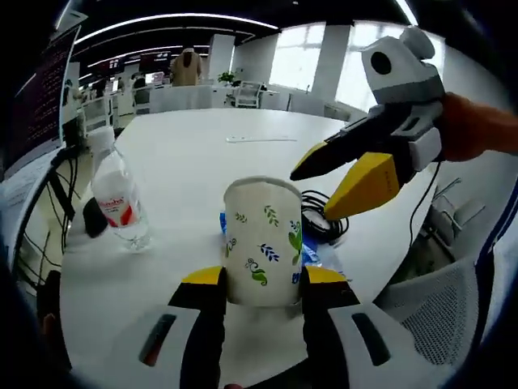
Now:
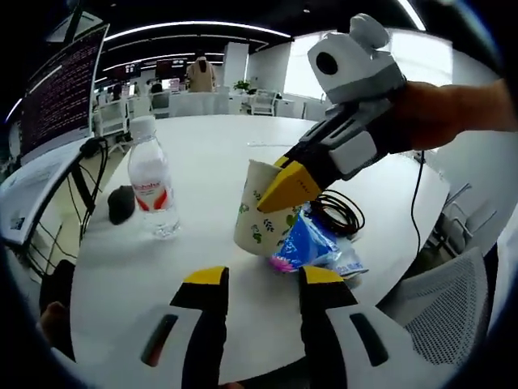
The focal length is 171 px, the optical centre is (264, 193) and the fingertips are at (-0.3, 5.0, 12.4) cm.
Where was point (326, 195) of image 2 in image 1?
[308, 196]
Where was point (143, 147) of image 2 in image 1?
[103, 162]
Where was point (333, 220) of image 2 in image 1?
[313, 224]
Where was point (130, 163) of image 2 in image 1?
[93, 178]
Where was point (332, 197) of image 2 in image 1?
[313, 198]
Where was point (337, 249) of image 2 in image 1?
[317, 258]
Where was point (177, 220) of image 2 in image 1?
[148, 232]
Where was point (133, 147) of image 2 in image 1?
[94, 161]
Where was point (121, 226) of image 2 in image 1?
[97, 240]
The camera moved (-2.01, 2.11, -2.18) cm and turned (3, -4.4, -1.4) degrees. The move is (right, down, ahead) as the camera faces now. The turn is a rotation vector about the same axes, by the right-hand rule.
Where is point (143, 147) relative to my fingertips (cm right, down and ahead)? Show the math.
Same point in image 1: (103, 162)
Lens distortion: large, but it has little effect on this depth
With the camera's turn undone = (103, 162) rotated by (-3, 4.4, 1.4) degrees = (128, 169)
Parallax in y = 169 − 147 = 22 px
Pixels from centre = 169 − 193 = -24 px
Depth = (focal length × move down − pixels from centre × move ahead) / parallax = (171 × 2.11 − (-24) × (-2.18)) / 22 = (360.81 − 52.32) / 22 = 308.49 / 22 = 14.0 cm
Right of the camera ≈ -12.5 cm
Down from the camera ≈ -4.7 cm
Offset = (right, down, depth) − fingertips = (-12.5, -4.7, 14.0) − (-0.3, 5.0, 12.4) = (-12.2, -9.7, 1.6) cm
Would closing now pinch that exact spot? no
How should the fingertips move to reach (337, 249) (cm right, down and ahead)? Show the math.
Same point in image 1: (317, 258)
Lens distortion: small
With the camera's turn undone = (317, 258) rotated by (-3, 4.4, 1.4) degrees = (331, 272)
Parallax in y = 272 − 249 = 23 px
Pixels from centre = 272 − 193 = 79 px
Depth = (focal length × move down − pixels from centre × move ahead) / parallax = (171 × 2.11 − 79 × (-2.18)) / 23 = (360.81 − (-172.22)) / 23 = 533.03 / 23 = 23.2 cm
Right of the camera ≈ 11.0 cm
Down from the camera ≈ 8.4 cm
Offset = (right, down, depth) − fingertips = (11.0, 8.4, 23.2) − (-0.3, 5.0, 12.4) = (11.3, 3.4, 10.8) cm
Would closing now pinch that exact spot? no
